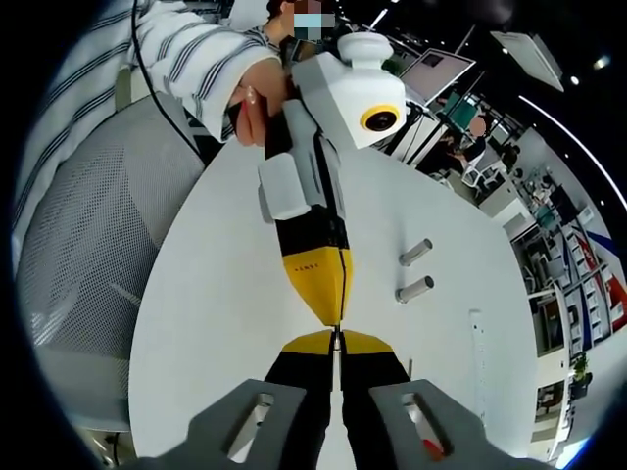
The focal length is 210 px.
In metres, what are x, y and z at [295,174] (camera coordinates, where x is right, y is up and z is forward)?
(-0.015, 0.030, 0.093)

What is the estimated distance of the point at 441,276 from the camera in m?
0.376

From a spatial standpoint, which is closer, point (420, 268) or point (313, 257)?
point (313, 257)

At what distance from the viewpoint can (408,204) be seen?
1.514 feet

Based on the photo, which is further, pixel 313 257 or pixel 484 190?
pixel 484 190

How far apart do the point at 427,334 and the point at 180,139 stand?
1.683 feet

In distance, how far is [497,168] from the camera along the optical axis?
2.416 metres

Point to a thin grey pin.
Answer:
[337,360]

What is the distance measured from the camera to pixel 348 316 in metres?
0.262

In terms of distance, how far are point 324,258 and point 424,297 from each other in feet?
0.995

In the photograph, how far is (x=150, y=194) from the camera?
21.3cm

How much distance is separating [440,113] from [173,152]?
2.088m

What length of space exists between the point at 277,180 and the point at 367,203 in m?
0.329

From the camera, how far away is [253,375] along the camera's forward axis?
18.1 cm

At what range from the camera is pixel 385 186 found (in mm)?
462

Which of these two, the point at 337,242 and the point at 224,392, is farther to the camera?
the point at 224,392

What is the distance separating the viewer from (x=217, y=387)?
0.518ft

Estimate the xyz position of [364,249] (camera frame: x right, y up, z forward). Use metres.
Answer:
(0.063, -0.015, 0.336)
